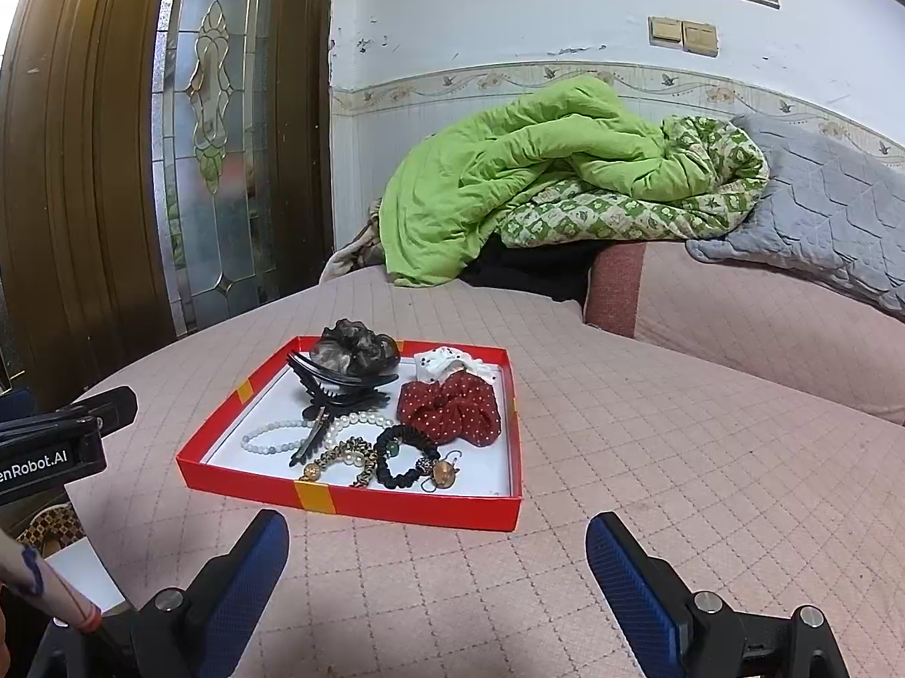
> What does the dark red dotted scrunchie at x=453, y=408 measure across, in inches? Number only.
3
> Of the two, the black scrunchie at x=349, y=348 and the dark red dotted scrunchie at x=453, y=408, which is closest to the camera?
dark red dotted scrunchie
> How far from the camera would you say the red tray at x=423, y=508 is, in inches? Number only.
10
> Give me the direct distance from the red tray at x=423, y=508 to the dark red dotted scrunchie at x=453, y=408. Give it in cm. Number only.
10
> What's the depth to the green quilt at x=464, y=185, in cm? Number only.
75
